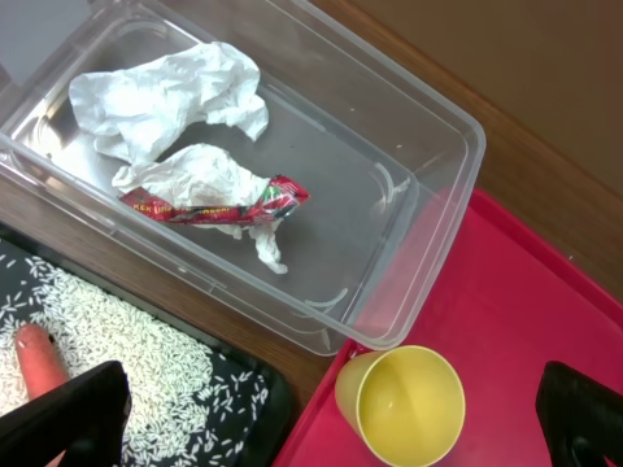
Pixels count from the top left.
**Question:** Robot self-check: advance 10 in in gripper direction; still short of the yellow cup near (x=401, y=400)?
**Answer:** No.

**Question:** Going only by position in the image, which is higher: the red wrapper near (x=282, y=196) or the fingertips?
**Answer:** The red wrapper near (x=282, y=196).

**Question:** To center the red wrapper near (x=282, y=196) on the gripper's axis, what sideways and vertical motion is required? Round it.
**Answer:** Left: 4 cm / down: 4 cm.

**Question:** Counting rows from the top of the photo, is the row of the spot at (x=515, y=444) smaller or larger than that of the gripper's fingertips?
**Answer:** Larger.

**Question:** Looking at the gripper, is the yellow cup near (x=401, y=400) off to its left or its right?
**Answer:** Right.

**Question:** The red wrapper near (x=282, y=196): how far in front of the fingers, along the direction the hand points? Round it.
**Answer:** 21 cm.

